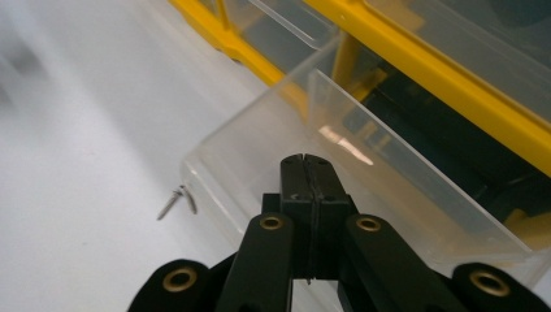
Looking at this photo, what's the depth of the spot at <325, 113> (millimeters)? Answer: 168 mm
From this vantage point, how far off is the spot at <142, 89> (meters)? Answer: 0.259 m
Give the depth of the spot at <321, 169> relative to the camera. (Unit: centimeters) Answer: 9.3 cm
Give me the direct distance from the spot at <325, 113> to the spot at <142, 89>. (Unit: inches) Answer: 7.1 in
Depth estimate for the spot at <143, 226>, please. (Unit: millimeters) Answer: 211 mm
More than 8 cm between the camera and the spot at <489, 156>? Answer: Yes
